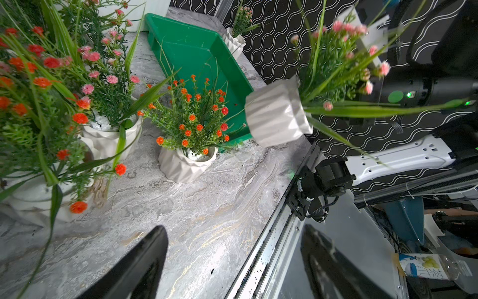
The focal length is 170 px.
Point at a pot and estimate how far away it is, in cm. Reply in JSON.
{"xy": [181, 169], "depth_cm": 28.3}
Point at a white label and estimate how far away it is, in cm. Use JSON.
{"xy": [420, 265], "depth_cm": 78.5}
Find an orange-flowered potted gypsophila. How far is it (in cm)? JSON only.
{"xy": [190, 120], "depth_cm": 22.6}
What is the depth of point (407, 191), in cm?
65.6
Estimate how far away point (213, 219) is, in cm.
33.0
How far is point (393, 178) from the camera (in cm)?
68.8
